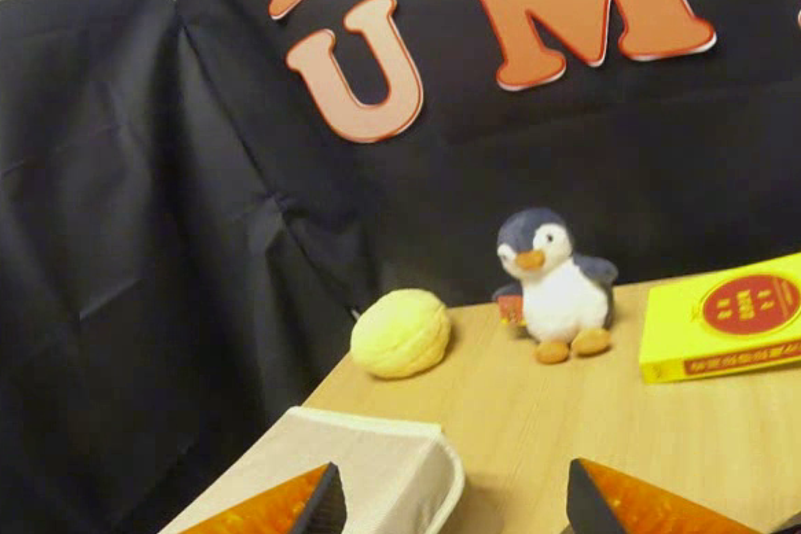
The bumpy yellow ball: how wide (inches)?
6.1 in
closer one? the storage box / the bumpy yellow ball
the storage box
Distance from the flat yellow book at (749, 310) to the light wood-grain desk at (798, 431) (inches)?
7.1 in
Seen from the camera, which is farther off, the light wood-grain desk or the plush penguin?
the plush penguin
